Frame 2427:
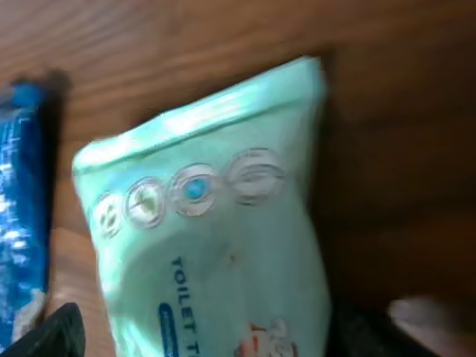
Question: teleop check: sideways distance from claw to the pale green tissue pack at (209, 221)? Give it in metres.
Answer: Taken left-right from the claw, the pale green tissue pack at (209, 221) is located 0.004 m right.

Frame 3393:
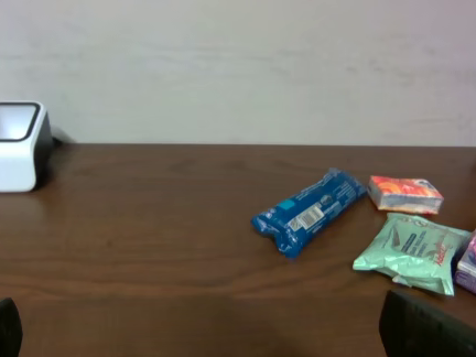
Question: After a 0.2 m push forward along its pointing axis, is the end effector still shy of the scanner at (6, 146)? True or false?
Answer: true

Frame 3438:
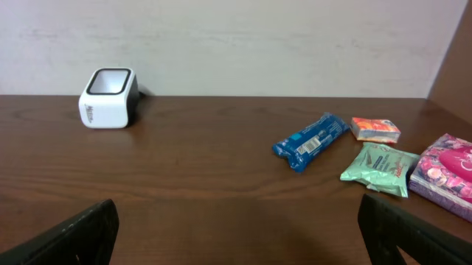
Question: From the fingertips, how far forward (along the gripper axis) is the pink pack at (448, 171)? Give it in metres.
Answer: Along the gripper's pointing direction, the pink pack at (448, 171) lies ahead of the fingertips by 0.189 m.

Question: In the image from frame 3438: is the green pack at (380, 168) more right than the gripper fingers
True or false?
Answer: true

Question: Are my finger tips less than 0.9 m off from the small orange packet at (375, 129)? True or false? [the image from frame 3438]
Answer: true

